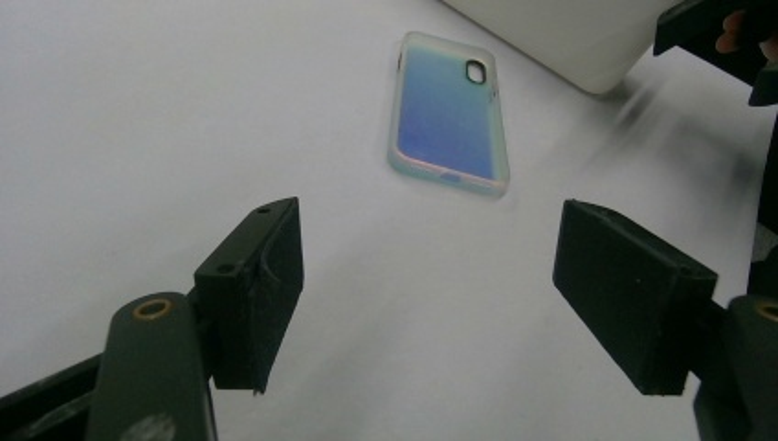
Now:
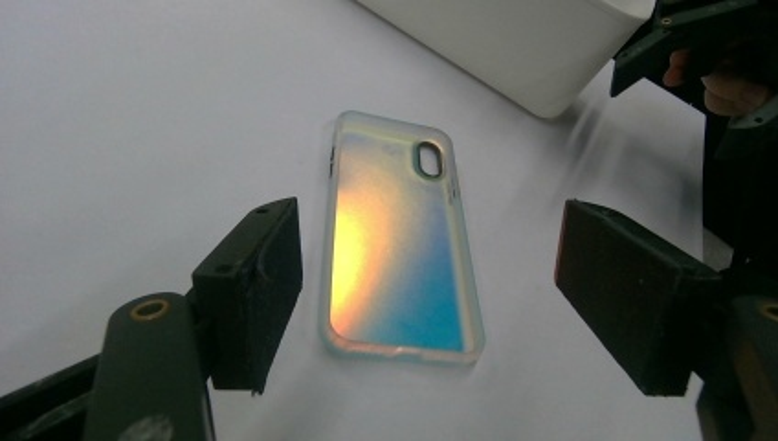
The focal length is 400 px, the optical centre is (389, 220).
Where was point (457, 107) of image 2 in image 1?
[503, 76]
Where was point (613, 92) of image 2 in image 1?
[655, 52]
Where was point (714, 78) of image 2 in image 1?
[772, 43]
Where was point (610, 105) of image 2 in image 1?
[667, 87]
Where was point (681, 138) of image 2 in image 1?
[748, 123]
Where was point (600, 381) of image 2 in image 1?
hidden
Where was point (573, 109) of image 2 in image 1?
[624, 87]
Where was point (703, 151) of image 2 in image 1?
[773, 136]
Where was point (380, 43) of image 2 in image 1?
[435, 18]
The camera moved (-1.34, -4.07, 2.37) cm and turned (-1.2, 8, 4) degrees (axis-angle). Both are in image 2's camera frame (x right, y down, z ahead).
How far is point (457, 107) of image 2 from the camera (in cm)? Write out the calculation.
Match in image 1: (503, 76)
Lens distortion: small
Corrected for the turn = (503, 76) rotated by (1.2, -8, -4) degrees = (435, 65)
Shift in y = 65 - 107 = -42 px
Pixels from centre = 65 - 220 = -155 px
Depth = (focal length * move down - pixels from centre * move ahead) / shift = (400 * (-4.07) - (-155) * 2.37) / (-42) = (-1628 - (-367.35)) / (-42) = -1260.65 / (-42) = 30.0 cm
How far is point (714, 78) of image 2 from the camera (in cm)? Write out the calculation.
Match in image 1: (772, 43)
Lens distortion: small
Corrected for the turn = (772, 43) rotated by (1.2, -8, -4) degrees = (668, 31)
Shift in y = 31 - 78 = -47 px
Pixels from centre = 31 - 220 = -189 px
Depth = (focal length * move down - pixels from centre * move ahead) / shift = (400 * (-4.07) - (-189) * 2.37) / (-47) = (-1628 - (-447.93)) / (-47) = -1180.07 / (-47) = 25.1 cm
